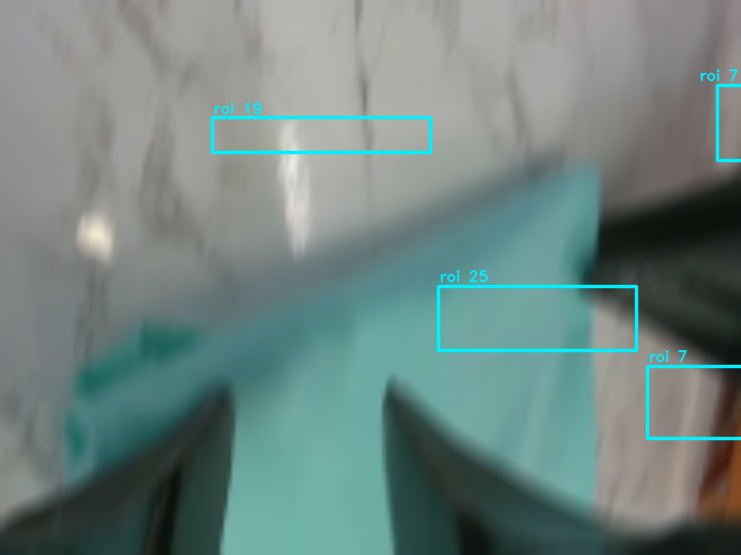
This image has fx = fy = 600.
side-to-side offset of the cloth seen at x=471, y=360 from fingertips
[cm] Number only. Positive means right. 6.2
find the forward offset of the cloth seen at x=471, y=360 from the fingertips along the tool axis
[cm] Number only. 5.5
